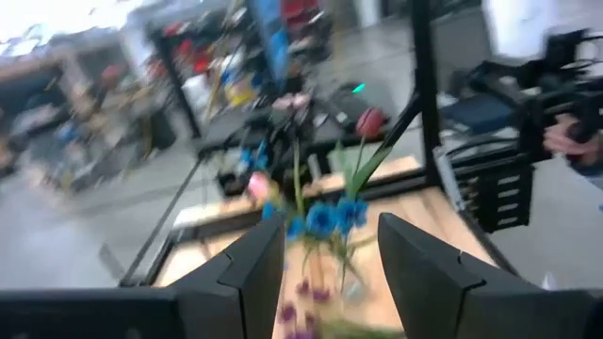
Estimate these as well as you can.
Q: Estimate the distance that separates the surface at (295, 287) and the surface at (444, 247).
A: 69.2 cm.
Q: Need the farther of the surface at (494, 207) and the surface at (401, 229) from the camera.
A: The surface at (494, 207).
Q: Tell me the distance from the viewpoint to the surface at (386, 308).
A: 60.6 cm.
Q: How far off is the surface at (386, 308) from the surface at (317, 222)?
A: 30.1 cm.
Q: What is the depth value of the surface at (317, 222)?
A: 43.5 cm.
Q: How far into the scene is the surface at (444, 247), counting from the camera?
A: 7.7 cm.
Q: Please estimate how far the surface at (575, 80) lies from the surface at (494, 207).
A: 37.1 cm.
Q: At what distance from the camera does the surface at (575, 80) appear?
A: 63.4 cm.
